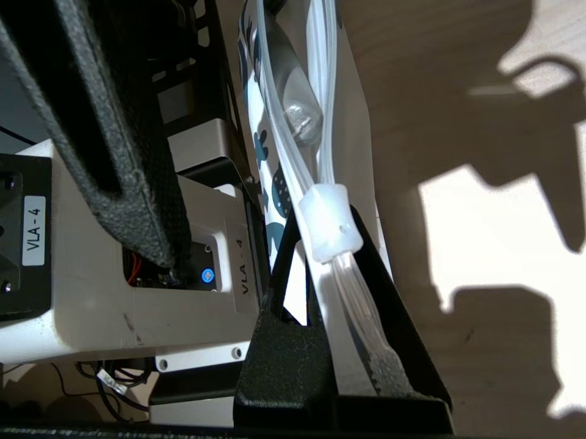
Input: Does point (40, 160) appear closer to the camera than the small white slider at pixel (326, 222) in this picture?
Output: no
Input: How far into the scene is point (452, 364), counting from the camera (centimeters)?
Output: I'd estimate 24.1 cm.
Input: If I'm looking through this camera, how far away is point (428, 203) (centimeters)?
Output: It's 26.7 cm away.
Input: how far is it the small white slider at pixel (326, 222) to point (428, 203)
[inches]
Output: About 8.8 in.
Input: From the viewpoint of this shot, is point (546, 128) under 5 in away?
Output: no
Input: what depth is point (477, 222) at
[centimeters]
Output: The depth is 25.1 cm.
